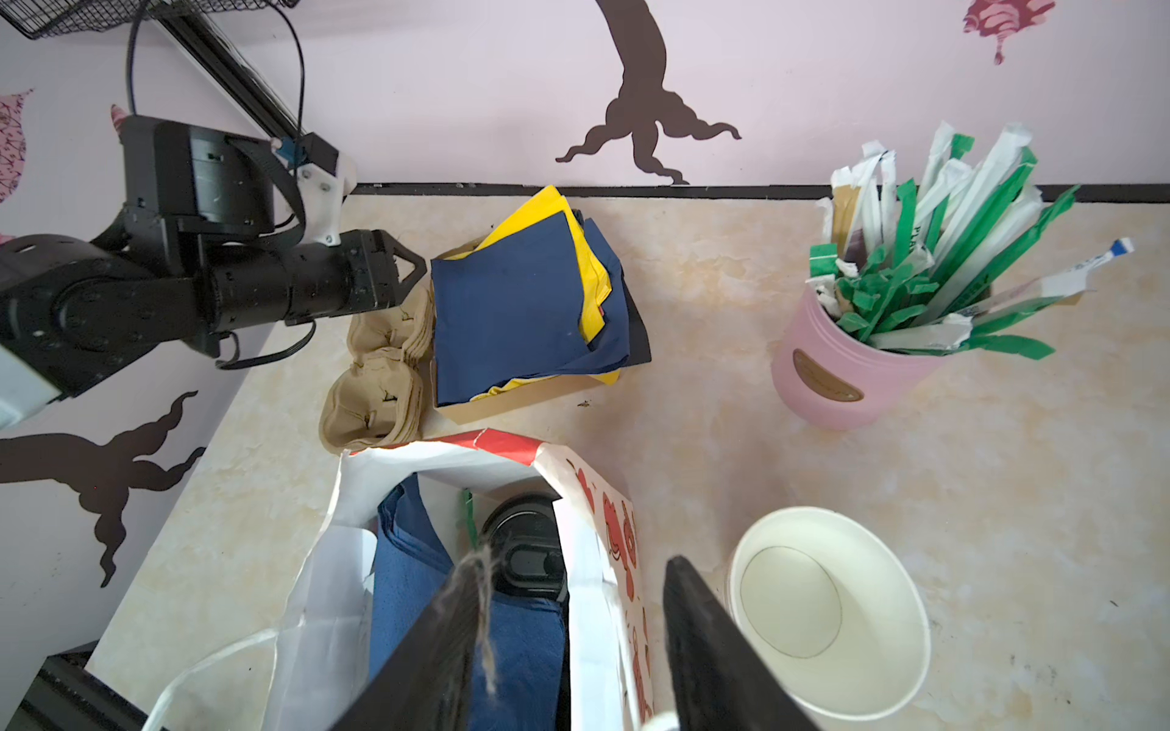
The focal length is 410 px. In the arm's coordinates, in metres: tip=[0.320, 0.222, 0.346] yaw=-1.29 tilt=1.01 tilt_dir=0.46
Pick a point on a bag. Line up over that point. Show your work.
Bag: pixel (330, 571)
Going straight down, the gripper lands at: (618, 586)
Error right in the image ≈ -0.145 m
Error up in the image ≈ 0.007 m
Image right, in the arm's axes = (cos(yaw), sin(yaw)) = (cos(-1.29), sin(-1.29)) = (0.277, -0.961)
Image up, in the arm's axes = (-sin(yaw), cos(yaw)) = (0.961, 0.277)
Move = error right · image right + error up · image up = -0.145 · (0.277, -0.961) + 0.007 · (0.961, 0.277) = (-0.033, 0.141) m
New position = tip + move = (0.320, 0.222) + (-0.033, 0.141) = (0.287, 0.363) m
Length of the move = √((-0.033)² + 0.141²) = 0.145 m
Lined up before the move (within 0.02 m)? 0.145 ≥ 0.02, so no
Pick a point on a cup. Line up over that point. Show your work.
Cup: pixel (525, 543)
Going straight down, the gripper lands at: (618, 586)
Error right in the image ≈ -0.079 m
Error up in the image ≈ 0.027 m
Image right, in the arm's axes = (cos(yaw), sin(yaw)) = (cos(-1.29), sin(-1.29)) = (0.277, -0.961)
Image up, in the arm's axes = (-sin(yaw), cos(yaw)) = (0.961, 0.277)
Move = error right · image right + error up · image up = -0.079 · (0.277, -0.961) + 0.027 · (0.961, 0.277) = (0.004, 0.083) m
New position = tip + move = (0.320, 0.222) + (0.004, 0.083) = (0.324, 0.305) m
Length of the move = √(0.004² + 0.083²) = 0.083 m
Lined up before the move (within 0.02 m)? 0.083 ≥ 0.02, so no
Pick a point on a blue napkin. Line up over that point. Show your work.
Blue napkin: pixel (406, 571)
Going straight down, the gripper lands at: (618, 586)
Error right in the image ≈ -0.111 m
Error up in the image ≈ 0.008 m
Image right, in the arm's axes = (cos(yaw), sin(yaw)) = (cos(-1.29), sin(-1.29)) = (0.277, -0.961)
Image up, in the arm's axes = (-sin(yaw), cos(yaw)) = (0.961, 0.277)
Move = error right · image right + error up · image up = -0.111 · (0.277, -0.961) + 0.008 · (0.961, 0.277) = (-0.023, 0.109) m
New position = tip + move = (0.320, 0.222) + (-0.023, 0.109) = (0.297, 0.331) m
Length of the move = √((-0.023)² + 0.109²) = 0.111 m
Lined up before the move (within 0.02 m)? 0.111 ≥ 0.02, so no
